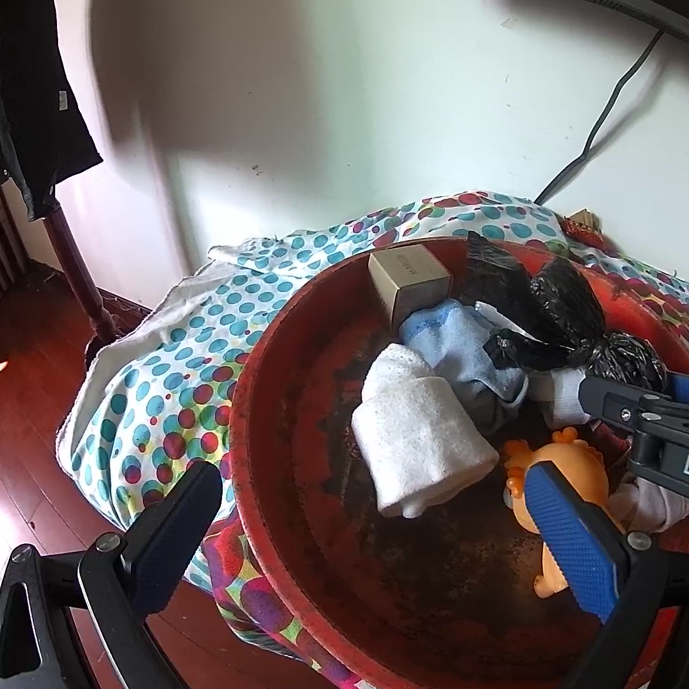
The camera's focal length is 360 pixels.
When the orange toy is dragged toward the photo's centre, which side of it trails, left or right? right
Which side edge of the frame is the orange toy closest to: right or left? right
